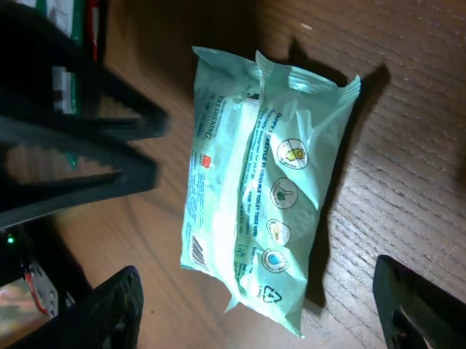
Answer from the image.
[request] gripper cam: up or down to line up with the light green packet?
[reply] up
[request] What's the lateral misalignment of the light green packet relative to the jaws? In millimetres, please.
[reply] 4 to the right
